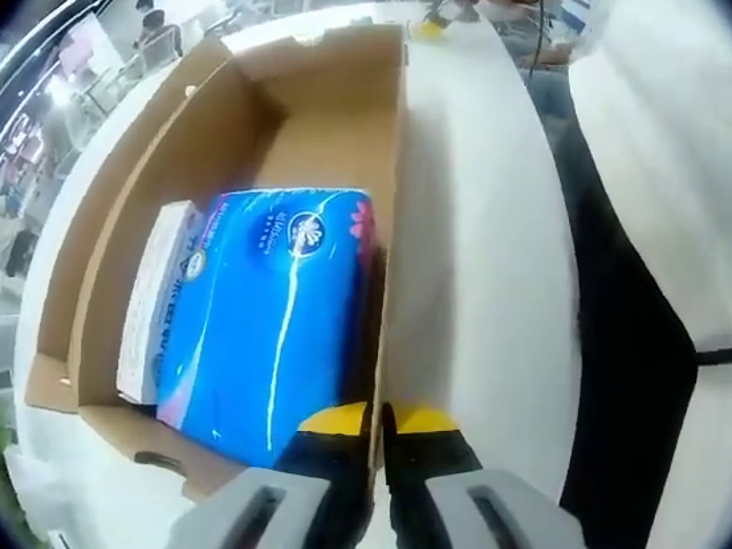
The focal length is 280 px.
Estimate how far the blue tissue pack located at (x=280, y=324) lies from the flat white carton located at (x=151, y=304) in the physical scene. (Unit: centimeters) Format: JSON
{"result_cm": 7.9}
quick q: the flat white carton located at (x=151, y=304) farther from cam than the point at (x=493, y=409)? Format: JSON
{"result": false}
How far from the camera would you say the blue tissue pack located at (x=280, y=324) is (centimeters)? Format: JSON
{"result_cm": 11.0}
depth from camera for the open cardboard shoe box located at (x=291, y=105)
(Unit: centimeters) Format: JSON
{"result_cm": 23.1}
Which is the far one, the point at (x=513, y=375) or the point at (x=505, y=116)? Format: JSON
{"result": "point at (x=505, y=116)"}
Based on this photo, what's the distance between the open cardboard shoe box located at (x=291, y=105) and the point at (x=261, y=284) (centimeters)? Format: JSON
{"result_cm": 20.5}
